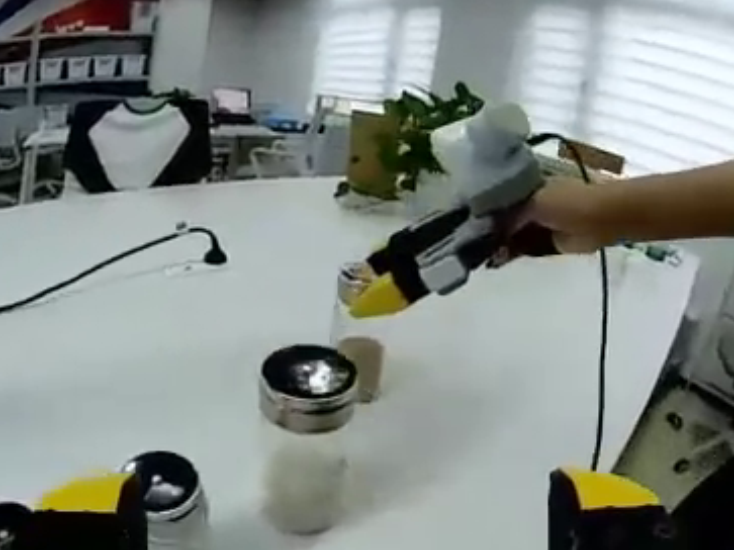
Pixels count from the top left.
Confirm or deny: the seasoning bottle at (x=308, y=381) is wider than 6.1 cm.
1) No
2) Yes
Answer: 1
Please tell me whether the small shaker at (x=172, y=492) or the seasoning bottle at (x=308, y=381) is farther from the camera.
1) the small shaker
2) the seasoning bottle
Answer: 2
